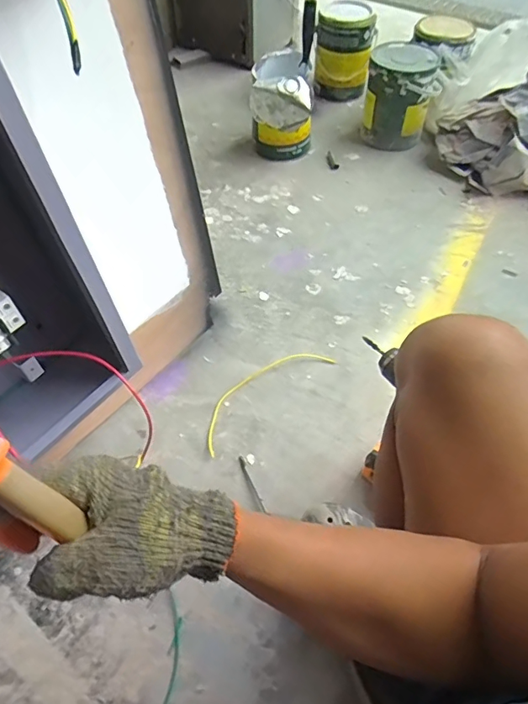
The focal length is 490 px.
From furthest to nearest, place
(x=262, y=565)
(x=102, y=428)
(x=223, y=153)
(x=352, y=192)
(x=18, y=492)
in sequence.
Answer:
1. (x=223, y=153)
2. (x=352, y=192)
3. (x=102, y=428)
4. (x=262, y=565)
5. (x=18, y=492)

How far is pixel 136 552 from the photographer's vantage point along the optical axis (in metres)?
0.264

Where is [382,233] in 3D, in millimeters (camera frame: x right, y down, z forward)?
(264, -264, 1094)

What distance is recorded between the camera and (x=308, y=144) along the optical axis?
1.286 meters

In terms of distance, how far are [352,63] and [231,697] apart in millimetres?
1518

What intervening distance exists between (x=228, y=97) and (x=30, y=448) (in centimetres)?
136.1

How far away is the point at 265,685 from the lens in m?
0.592

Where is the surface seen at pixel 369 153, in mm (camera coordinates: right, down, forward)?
(282, -531, 1308)

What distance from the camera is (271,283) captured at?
101.0 cm

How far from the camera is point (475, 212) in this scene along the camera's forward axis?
118.3 centimetres

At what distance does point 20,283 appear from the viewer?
61.0 cm

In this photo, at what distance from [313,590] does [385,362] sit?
1.132 ft

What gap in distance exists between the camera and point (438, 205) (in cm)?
120.0

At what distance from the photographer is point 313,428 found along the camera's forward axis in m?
0.815

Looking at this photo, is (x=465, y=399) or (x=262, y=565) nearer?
(x=262, y=565)

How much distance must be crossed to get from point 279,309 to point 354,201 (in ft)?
1.286

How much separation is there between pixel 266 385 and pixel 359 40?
1.116 m

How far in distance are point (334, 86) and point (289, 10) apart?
433 millimetres

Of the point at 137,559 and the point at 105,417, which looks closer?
the point at 137,559

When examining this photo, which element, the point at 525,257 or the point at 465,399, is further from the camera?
the point at 525,257

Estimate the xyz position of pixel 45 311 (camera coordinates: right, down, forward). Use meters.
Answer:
(-0.283, -0.053, 0.636)

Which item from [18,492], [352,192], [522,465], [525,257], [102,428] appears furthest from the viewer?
[352,192]

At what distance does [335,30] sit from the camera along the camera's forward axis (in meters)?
1.368
